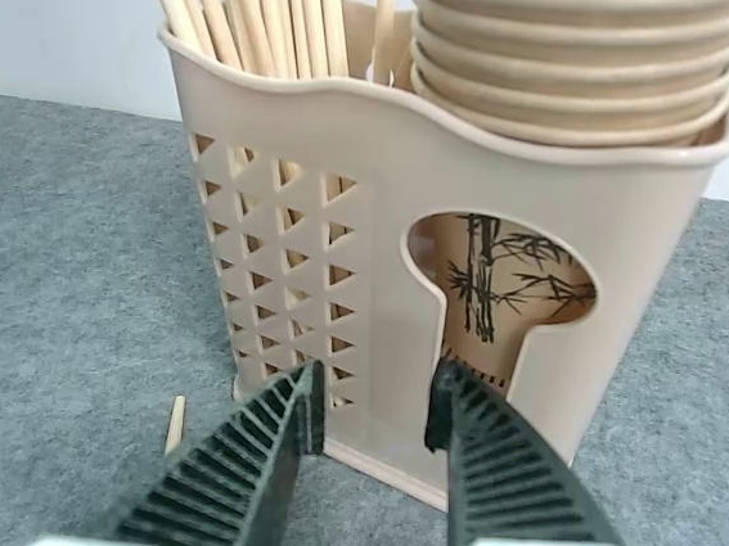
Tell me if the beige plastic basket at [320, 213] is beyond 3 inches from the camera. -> Yes
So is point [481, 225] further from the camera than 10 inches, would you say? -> No
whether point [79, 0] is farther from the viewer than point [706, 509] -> Yes
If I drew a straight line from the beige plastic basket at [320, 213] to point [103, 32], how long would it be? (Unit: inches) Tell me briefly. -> About 15.2 inches apart.
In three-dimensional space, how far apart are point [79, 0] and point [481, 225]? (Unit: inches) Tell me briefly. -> About 17.1 inches, straight-line.
